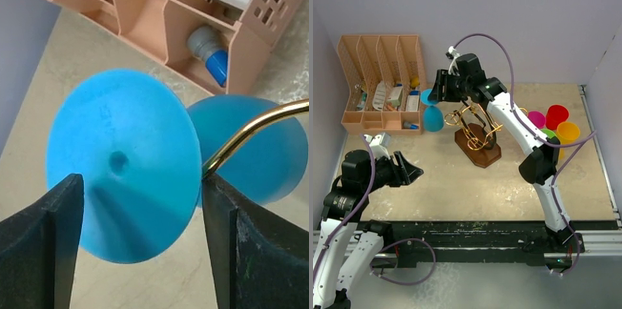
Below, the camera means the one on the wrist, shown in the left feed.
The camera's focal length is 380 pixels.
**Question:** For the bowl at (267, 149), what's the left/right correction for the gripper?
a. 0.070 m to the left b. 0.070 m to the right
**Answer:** b. 0.070 m to the right

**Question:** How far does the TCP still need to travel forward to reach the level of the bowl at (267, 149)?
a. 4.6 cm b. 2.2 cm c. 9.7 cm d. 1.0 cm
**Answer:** a. 4.6 cm

